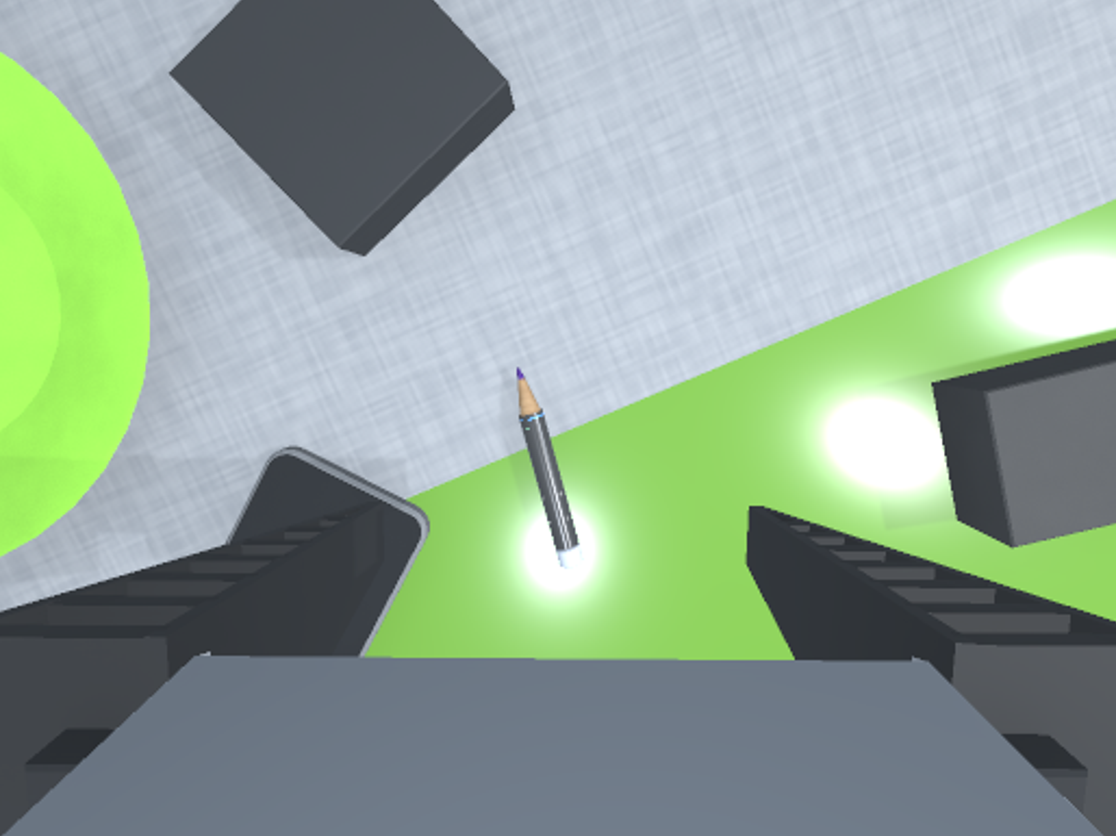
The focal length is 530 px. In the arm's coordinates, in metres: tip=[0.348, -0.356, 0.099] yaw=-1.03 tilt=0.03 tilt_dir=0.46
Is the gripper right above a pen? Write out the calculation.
Pen: at (548, 478)
Going straight down, the gripper lands at: (566, 446)
Error right in the image: about -0.007 m
Error up in the image: about -0.012 m
Image right, in the arm's axes = (cos(yaw), sin(yaw)) = (cos(-1.03), sin(-1.03)) = (0.515, -0.857)
Image up, in the arm's axes = (-sin(yaw), cos(yaw)) = (0.857, 0.515)
Move = error right * image right + error up * image up = -0.007 * (0.515, -0.857) + (-0.012) * (0.857, 0.515) = (-0.014, 0.000) m
New position = tip + move = (0.348, -0.356) + (-0.014, 0.000) = (0.334, -0.356) m
Length of the move = sqrt((-0.014)^2 + 0.000^2) = 0.014 m
Lined up (within 0.02 m)? 0.014 < 0.02, so yes
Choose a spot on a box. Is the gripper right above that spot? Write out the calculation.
Box: at (346, 83)
Going straight down, the gripper lands at: (566, 446)
Error right in the image: about -0.085 m
Error up in the image: about 0.144 m
Image right, in the arm's axes = (cos(yaw), sin(yaw)) = (cos(-1.03), sin(-1.03)) = (0.515, -0.857)
Image up, in the arm's axes = (-sin(yaw), cos(yaw)) = (0.857, 0.515)
Move = error right * image right + error up * image up = -0.085 * (0.515, -0.857) + 0.144 * (0.857, 0.515) = (0.080, 0.147) m
New position = tip + move = (0.348, -0.356) + (0.080, 0.147) = (0.428, -0.209) m
Length of the move = sqrt(0.080^2 + 0.147^2) = 0.167 m
Lined up (within 0.02 m)? 0.167 >= 0.02, so no
